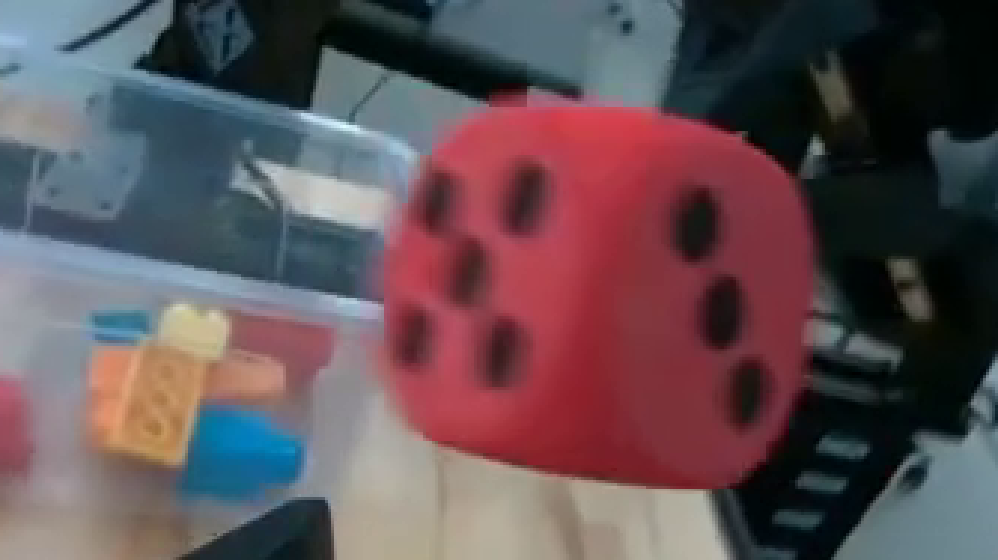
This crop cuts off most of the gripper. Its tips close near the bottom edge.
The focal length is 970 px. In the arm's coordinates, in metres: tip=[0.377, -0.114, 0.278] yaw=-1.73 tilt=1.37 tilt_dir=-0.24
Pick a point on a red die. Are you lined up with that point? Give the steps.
Red die: pixel (606, 293)
Where the gripper would land if lowered straight down: below the picture
Offset right in the picture ≈ 0.000 m
Offset up in the picture ≈ 0.084 m
Picture right, in the arm's axes = (cos(yaw), sin(yaw)) = (cos(-1.73), sin(-1.73)) = (-0.159, -0.987)
Picture up, in the arm's axes = (-sin(yaw), cos(yaw)) = (0.987, -0.159)
Move = offset right × picture right + offset up × picture up = 0.000 × (-0.159, -0.987) + 0.084 × (0.987, -0.159) = (0.083, -0.013) m
Target = tip + move = (0.377, -0.114) + (0.083, -0.013) = (0.460, -0.127) m
Length of the move = √(0.083² + (-0.013)²) = 0.084 m
Lined up (within 0.02 m)? 0.084 ≥ 0.02, so no
